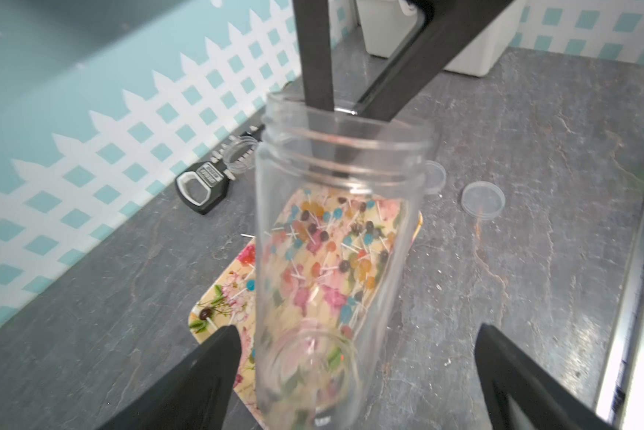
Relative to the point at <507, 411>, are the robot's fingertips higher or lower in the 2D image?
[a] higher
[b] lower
a
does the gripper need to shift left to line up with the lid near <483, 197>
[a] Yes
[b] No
b
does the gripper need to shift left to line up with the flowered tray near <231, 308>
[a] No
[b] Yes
b
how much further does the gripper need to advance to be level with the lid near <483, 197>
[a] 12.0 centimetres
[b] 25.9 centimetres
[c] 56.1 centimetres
b
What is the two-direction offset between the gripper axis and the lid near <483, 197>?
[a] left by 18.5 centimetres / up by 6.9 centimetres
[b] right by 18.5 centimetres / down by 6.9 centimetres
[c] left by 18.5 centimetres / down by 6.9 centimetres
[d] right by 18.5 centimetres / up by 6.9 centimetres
b
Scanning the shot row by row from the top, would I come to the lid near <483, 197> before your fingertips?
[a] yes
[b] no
a
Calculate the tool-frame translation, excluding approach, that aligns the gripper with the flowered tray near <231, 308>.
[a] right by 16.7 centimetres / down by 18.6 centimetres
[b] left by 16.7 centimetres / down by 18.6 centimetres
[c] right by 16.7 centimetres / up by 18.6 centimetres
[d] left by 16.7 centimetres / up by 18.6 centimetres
b
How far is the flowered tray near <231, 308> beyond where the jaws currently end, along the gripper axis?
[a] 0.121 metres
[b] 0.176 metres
b
